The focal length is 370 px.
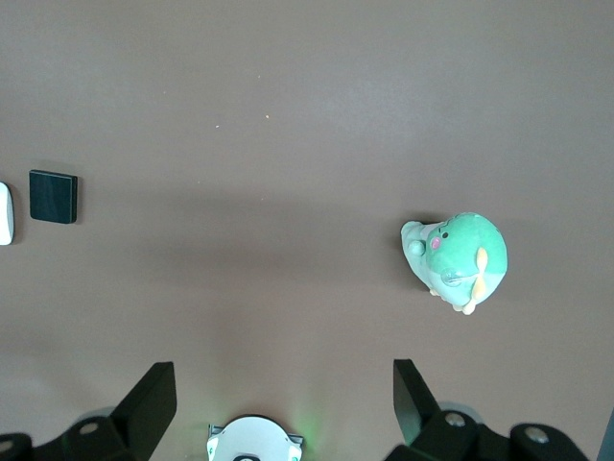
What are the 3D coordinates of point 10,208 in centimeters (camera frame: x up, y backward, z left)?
(4.0, -63.6, 51.8)

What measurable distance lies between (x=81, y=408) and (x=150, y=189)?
47.8 centimetres

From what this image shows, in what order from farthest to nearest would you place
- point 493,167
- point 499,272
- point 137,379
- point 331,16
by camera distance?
point 137,379
point 493,167
point 331,16
point 499,272

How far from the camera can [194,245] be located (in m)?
0.650

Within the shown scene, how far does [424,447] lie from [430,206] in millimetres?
566

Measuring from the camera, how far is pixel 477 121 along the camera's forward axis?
0.587 meters

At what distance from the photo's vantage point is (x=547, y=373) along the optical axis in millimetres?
685

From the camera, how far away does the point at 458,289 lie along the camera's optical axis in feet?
1.570

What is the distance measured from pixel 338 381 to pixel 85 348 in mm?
487

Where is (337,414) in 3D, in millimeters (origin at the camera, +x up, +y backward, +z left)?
(-356, -721, -54)

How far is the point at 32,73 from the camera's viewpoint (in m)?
0.591

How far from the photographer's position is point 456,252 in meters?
0.467

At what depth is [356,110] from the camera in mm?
589

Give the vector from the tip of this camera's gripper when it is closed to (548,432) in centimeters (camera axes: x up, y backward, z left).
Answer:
(0.9, 7.0, -7.2)

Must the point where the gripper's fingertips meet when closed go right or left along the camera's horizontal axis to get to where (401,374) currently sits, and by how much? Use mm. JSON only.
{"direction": "right", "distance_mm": 46}

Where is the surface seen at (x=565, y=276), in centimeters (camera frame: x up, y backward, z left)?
(-7.7, -64.1, -44.7)

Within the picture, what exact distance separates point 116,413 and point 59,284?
692 mm

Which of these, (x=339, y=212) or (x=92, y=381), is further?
(x=92, y=381)

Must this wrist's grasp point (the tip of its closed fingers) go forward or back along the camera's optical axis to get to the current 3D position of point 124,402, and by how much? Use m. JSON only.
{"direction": "back", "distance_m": 0.047}

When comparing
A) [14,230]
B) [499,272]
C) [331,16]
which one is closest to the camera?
[499,272]

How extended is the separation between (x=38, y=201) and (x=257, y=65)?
432mm

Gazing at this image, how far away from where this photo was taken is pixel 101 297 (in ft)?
2.227

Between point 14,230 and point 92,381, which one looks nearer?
point 14,230

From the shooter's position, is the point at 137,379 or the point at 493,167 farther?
the point at 137,379

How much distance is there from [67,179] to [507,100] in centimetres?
72.4

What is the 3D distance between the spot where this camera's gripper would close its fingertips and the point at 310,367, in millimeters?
569

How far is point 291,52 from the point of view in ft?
1.878
